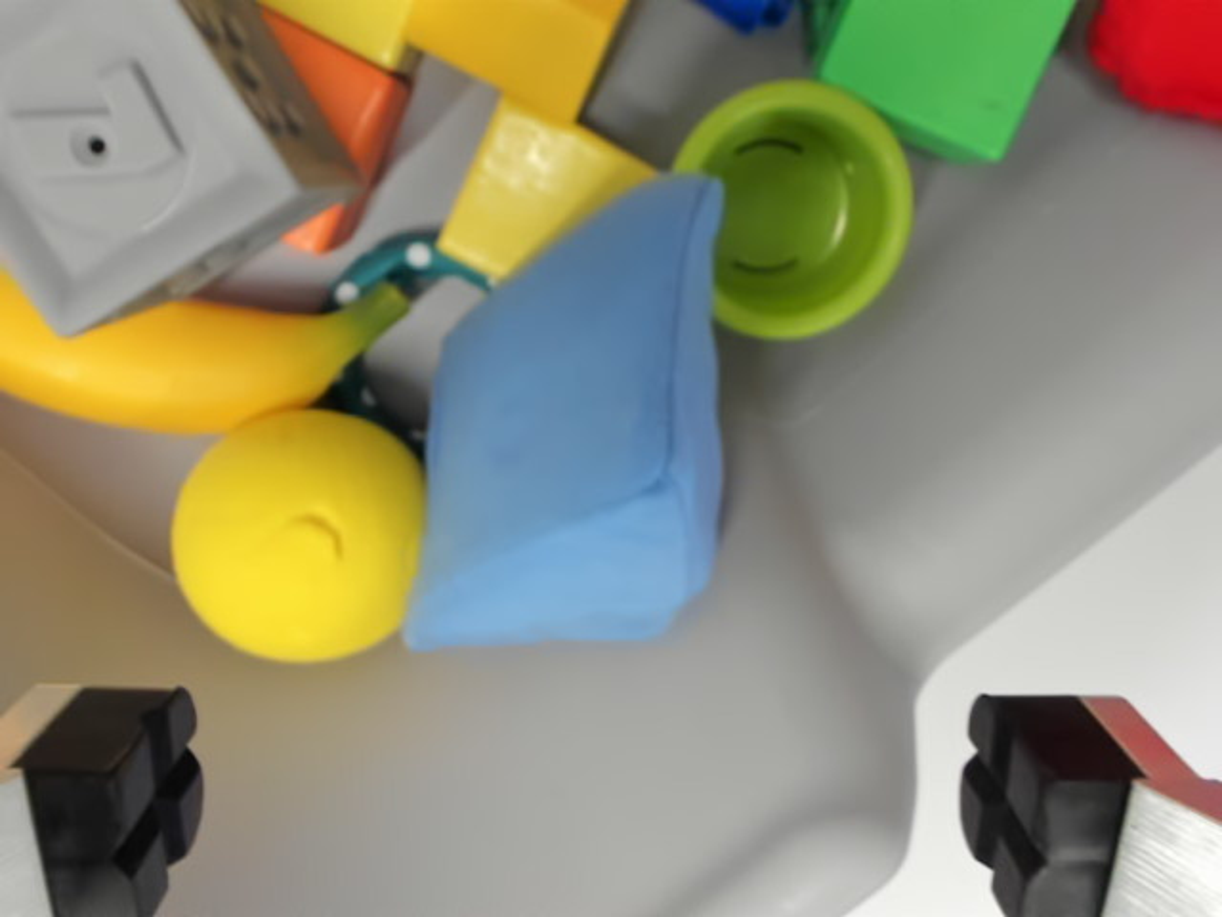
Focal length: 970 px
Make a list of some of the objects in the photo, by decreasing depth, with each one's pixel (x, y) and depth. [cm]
- green plastic cup: [818, 222]; 24.6 cm
- yellow toy block: [531, 178]; 22.7 cm
- yellow toy banana: [176, 367]; 22.6 cm
- orange toy block: [363, 104]; 22.1 cm
- green toy block: [955, 79]; 21.0 cm
- yellow toy block: [545, 56]; 20.9 cm
- gray plastic box: [149, 149]; 17.3 cm
- blue plastic object: [575, 449]; 17.3 cm

